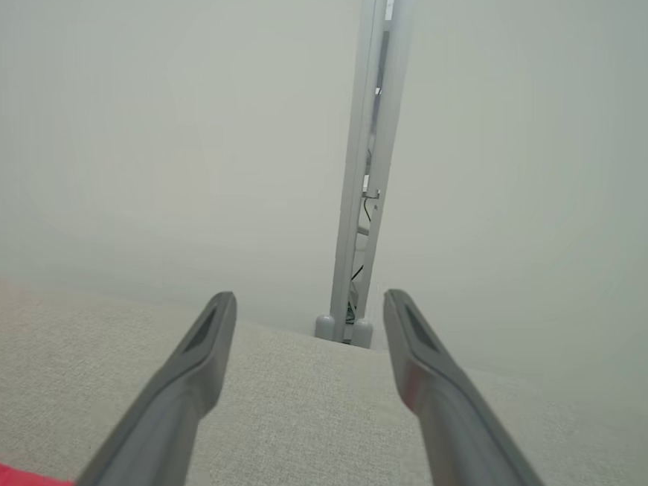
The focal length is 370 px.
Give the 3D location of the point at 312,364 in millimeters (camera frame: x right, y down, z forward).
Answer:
(-12, 131, 387)

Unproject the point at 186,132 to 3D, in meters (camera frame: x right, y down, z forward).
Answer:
(-0.250, -0.200, 0.668)

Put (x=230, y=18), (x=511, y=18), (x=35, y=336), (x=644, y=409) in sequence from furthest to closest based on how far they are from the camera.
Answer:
(x=644, y=409)
(x=230, y=18)
(x=511, y=18)
(x=35, y=336)

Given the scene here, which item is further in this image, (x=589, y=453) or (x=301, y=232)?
(x=301, y=232)

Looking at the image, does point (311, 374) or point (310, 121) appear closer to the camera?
point (311, 374)

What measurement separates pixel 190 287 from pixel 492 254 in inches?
23.34

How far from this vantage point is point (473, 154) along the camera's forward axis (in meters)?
0.600

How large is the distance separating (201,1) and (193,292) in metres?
0.526

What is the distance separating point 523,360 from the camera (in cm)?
68.8

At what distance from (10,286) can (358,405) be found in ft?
1.684

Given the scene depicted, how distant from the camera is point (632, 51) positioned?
52.1cm

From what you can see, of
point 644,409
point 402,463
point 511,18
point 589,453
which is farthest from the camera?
point 644,409

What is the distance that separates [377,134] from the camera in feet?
2.041

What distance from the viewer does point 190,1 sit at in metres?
0.600

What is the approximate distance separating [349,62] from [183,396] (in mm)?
610

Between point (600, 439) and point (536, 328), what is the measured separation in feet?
1.171

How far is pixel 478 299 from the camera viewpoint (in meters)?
0.671

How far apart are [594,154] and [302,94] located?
1.483ft

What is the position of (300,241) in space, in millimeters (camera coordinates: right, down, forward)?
(-45, -3, 698)

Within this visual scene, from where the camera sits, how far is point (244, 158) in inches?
26.20

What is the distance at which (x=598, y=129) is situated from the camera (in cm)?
55.6

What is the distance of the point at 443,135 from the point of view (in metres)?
0.600

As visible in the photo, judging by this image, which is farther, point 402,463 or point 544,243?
point 544,243
